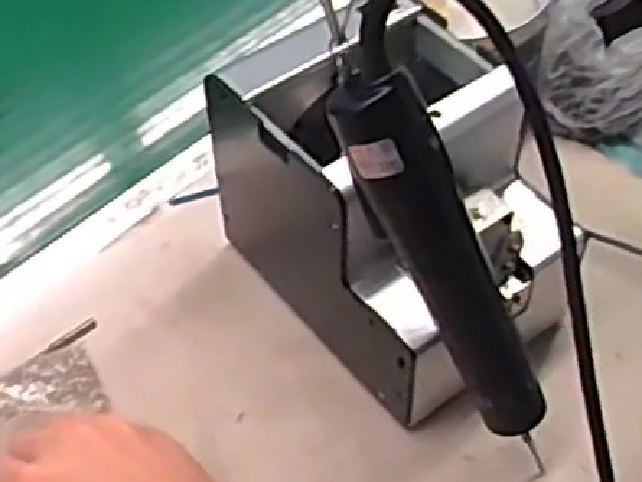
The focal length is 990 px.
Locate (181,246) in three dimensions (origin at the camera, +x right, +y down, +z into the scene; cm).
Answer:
(-8.9, 0.3, 62.7)

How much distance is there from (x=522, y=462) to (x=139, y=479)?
8.24 inches

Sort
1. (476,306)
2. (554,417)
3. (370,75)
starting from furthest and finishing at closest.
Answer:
1. (554,417)
2. (476,306)
3. (370,75)

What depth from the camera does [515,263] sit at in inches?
20.41

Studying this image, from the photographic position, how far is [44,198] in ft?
2.180

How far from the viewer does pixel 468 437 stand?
535 millimetres

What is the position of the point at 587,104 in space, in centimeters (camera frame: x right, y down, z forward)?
(18.6, -9.5, 68.9)

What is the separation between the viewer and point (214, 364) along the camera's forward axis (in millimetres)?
571

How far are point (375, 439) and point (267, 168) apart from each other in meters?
0.160

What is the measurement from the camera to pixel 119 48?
0.761 meters

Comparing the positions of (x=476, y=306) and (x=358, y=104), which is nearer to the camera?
(x=358, y=104)

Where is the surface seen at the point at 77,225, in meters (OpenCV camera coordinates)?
(-0.161, -0.010, 0.647)

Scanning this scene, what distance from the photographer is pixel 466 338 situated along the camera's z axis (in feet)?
1.551

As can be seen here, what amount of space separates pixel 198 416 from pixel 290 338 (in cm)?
7.0

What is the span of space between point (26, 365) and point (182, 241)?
127 mm

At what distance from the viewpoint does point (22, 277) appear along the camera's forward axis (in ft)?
2.028

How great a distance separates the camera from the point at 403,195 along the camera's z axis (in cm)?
43.0

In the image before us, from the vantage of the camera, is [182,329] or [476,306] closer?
[476,306]

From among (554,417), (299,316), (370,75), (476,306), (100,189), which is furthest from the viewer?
(100,189)

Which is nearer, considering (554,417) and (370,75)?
(370,75)

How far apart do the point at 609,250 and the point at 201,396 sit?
26.3cm

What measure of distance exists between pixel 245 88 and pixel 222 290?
0.467 ft

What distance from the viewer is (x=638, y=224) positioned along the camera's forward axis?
63.9 cm
